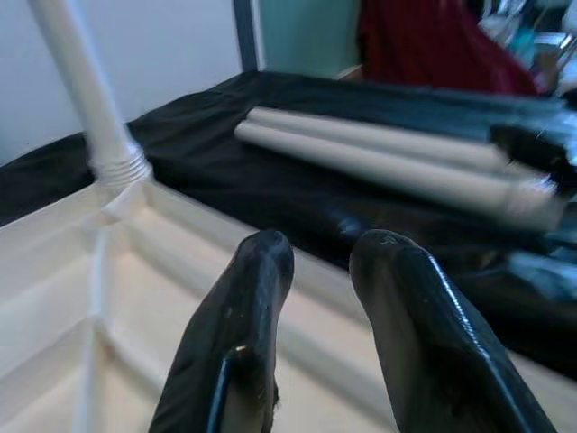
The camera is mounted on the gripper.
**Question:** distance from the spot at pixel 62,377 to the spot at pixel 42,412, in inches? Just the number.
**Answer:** 0.7

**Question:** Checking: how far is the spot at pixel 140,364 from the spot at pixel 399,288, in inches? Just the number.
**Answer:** 7.7

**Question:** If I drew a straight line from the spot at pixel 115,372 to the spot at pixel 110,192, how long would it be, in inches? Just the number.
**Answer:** 6.9

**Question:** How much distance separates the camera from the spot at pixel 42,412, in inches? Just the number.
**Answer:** 7.9

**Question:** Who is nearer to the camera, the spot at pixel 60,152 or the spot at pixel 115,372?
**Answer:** spot at pixel 115,372

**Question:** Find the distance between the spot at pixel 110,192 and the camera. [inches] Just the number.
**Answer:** 13.1

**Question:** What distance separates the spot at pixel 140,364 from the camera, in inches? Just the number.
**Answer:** 8.5

